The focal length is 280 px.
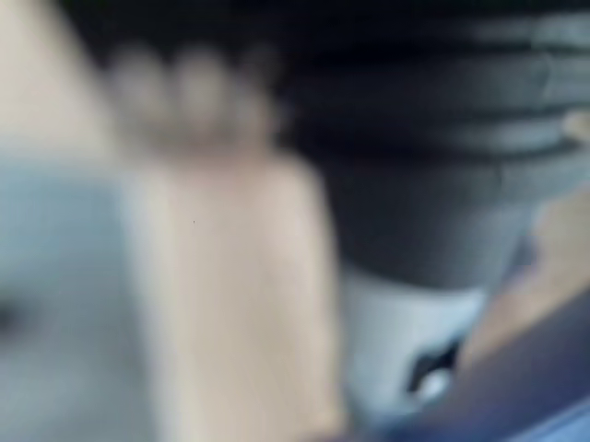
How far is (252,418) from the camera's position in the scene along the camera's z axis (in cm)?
13.6

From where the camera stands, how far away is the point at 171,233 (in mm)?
125

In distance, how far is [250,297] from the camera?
127 mm

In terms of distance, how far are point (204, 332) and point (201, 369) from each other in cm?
1.8

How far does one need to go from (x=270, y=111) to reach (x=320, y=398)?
136mm

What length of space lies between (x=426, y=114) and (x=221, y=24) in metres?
0.067

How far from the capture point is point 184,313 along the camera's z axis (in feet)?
0.399

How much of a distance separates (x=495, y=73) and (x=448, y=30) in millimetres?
15

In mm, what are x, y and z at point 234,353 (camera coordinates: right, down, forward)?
(-31, 56, 127)

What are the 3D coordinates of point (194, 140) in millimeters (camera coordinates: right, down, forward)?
(-39, -32, 101)

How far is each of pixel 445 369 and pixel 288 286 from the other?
0.258 ft

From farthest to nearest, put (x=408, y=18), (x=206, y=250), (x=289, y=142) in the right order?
(x=206, y=250) → (x=289, y=142) → (x=408, y=18)

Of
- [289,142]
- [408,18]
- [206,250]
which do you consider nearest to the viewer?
[408,18]

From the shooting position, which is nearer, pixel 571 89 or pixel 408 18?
pixel 408 18

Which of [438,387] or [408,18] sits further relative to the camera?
[438,387]

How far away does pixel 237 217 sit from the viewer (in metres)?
0.123

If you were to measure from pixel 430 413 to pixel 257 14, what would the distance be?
0.218m

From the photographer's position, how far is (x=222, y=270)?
12.3 centimetres

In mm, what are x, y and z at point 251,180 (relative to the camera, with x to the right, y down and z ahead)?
(-23, -22, 123)

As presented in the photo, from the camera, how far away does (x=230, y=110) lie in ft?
0.328

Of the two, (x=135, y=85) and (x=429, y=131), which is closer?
(x=429, y=131)

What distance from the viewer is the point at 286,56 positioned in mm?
83

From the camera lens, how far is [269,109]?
94 mm
